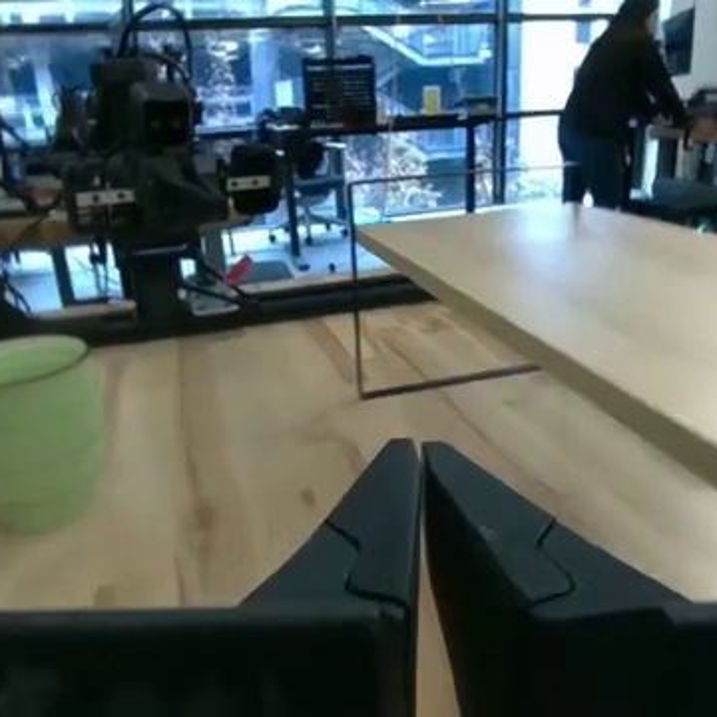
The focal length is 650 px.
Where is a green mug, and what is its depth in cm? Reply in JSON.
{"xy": [18, 387], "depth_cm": 35.2}
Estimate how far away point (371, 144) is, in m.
3.969
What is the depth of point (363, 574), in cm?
6.2
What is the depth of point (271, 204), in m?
0.595
